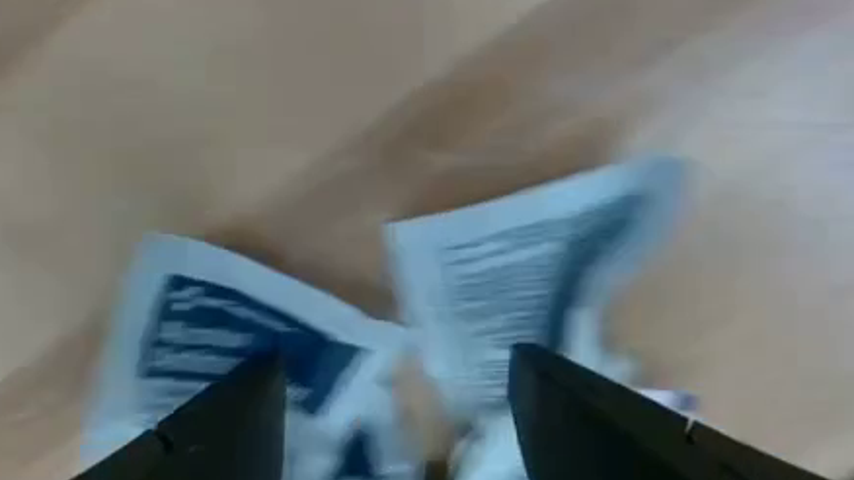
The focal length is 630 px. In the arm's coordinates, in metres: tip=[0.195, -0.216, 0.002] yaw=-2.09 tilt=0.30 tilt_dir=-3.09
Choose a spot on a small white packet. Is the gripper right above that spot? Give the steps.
Small white packet: at (513, 266)
Spot straight below the gripper: (390, 359)
Error right in the image ≈ 0.021 m
Error up in the image ≈ 0.017 m
Image right, in the arm's axes = (cos(yaw), sin(yaw)) = (cos(-2.09), sin(-2.09)) = (-0.496, -0.868)
Image up, in the arm's axes = (-sin(yaw), cos(yaw)) = (0.868, -0.496)
Move = error right * image right + error up * image up = 0.021 * (-0.496, -0.868) + 0.017 * (0.868, -0.496) = (0.004, -0.027) m
Goal = tip + move = (0.195, -0.216) + (0.004, -0.027) = (0.199, -0.243) m
Distance to move = sqrt(0.004^2 + (-0.027)^2) = 0.027 m
Lined up (within 0.02 m)? 0.027 >= 0.02, so no
